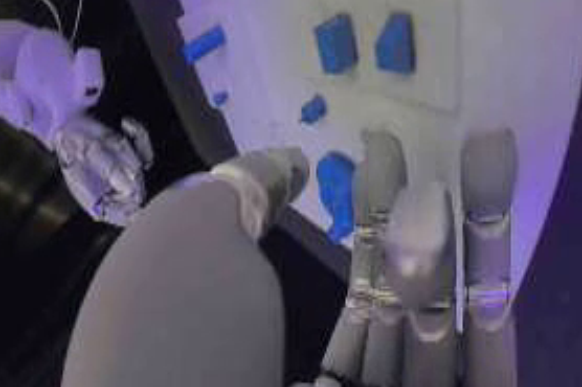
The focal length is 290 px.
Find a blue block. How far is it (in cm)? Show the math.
Position in the image: (394, 47)
Edge pixels: (395, 13), (395, 72)
Apparent size = 72 − 13 = 59 px
Real size ≈ 2.3 cm
Distance = focal length × real size / apparent size = 290 × 2.3 / 59 = 11.3 cm
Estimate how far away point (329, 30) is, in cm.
13.1
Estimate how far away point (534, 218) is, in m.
0.12
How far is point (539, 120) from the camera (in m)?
0.09
